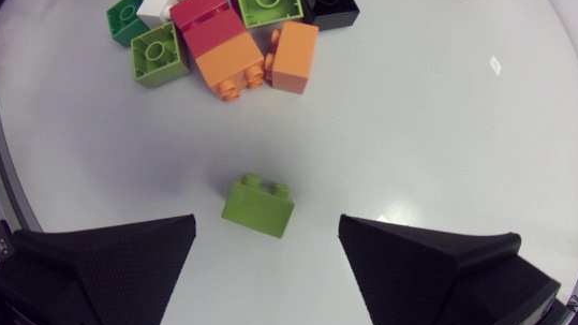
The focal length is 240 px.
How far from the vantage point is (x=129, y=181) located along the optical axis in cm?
13.9

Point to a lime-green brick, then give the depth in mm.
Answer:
[258,206], 113 mm

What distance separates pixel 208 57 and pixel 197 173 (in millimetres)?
70

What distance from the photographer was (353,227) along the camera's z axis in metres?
0.10

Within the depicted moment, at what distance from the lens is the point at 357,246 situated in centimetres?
9.7

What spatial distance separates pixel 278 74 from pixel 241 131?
0.04 metres

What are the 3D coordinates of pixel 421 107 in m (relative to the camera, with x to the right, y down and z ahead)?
(0.095, -0.038, 0.152)

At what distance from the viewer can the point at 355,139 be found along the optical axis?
5.85 inches

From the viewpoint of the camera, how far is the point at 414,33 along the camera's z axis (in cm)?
15.1

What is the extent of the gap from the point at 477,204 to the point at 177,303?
246 millimetres

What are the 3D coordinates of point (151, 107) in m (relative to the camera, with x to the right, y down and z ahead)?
(-0.090, -0.036, 0.140)

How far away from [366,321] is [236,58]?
0.20 meters

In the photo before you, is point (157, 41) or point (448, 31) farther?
point (448, 31)

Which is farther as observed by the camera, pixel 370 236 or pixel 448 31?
pixel 448 31

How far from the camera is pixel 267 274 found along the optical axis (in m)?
0.15

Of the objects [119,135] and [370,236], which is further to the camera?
[119,135]

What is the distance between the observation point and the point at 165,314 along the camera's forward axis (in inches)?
5.56

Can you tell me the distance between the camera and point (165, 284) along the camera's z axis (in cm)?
7.9
